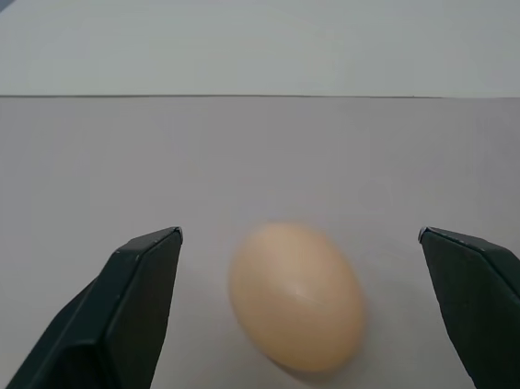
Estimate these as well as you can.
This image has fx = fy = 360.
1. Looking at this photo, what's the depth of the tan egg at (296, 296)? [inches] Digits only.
4.5
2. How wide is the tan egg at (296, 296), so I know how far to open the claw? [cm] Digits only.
5.1
